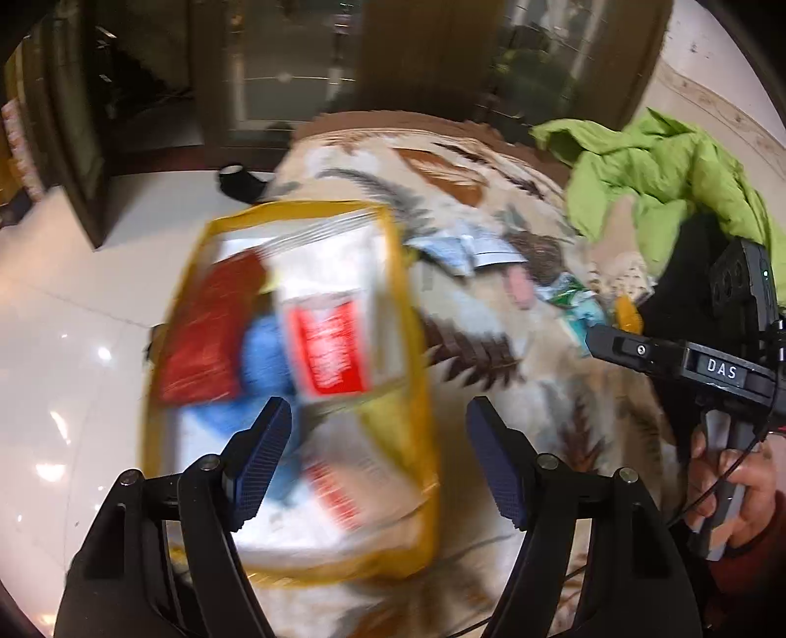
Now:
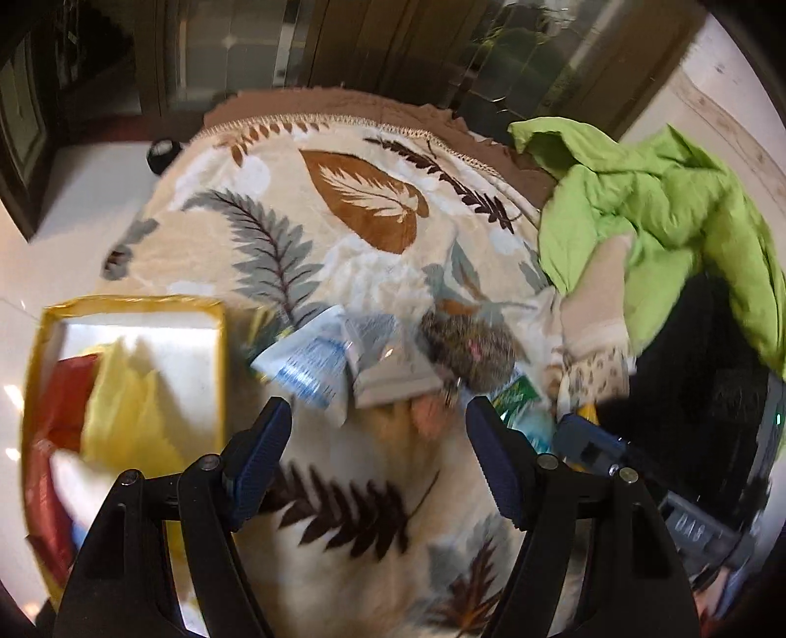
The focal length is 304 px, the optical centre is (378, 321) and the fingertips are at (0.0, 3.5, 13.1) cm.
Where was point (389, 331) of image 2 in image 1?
[486, 233]
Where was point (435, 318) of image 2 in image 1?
[510, 234]
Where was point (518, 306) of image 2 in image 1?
[559, 240]
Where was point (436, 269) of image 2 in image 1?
[502, 214]
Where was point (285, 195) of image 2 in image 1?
[392, 172]
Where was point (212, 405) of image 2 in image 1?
[385, 269]
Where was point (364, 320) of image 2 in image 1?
[470, 225]
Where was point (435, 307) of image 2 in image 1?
[507, 234]
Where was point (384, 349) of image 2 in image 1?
[487, 240]
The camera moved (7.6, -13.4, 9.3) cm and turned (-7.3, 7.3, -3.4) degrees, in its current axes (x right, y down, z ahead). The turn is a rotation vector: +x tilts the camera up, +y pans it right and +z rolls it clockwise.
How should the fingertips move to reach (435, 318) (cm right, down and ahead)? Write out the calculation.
Same point in image 1: (510, 234)
Lens distortion: too large to triangulate
Depth ≈ 24.0 cm
Right of the camera = (x - centre x) · depth / focal length = (435 - 378) · 24.0 / 304 = 4.5 cm
Down from the camera = (y - centre y) · depth / focal length = (318 - 321) · 24.0 / 304 = -0.2 cm
From the fingertips = (right, down, depth) - fingertips = (4.5, -0.2, 24.0) - (0.0, 3.5, 13.1) = (4.5, -3.7, 10.9) cm
If I closed now, would that point be between the fingertips? no
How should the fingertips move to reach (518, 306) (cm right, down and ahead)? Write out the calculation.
Same point in image 1: (559, 240)
Lens distortion: too large to triangulate
Depth ≈ 28.8 cm
Right of the camera ≈ 14.4 cm
Down from the camera ≈ -1.5 cm
From the fingertips = (right, down, depth) - fingertips = (14.4, -1.5, 28.8) - (0.0, 3.5, 13.1) = (14.4, -5.0, 15.7) cm
If I closed now, would that point be between the fingertips? no
